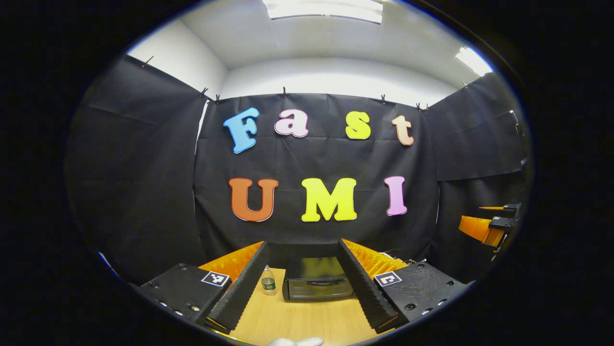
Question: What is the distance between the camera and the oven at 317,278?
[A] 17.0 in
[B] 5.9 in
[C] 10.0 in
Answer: A

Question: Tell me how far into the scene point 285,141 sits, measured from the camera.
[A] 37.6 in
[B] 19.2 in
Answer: A

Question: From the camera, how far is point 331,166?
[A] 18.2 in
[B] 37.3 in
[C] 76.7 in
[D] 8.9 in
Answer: B

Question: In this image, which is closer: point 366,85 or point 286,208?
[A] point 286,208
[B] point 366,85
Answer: A

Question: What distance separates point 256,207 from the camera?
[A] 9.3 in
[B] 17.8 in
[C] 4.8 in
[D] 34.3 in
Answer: D

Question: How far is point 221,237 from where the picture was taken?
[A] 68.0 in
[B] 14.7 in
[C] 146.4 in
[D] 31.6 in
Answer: D

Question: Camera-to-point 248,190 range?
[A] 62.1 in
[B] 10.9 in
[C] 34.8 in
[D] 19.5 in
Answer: C

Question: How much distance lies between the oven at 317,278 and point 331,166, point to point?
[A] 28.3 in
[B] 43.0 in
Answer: A

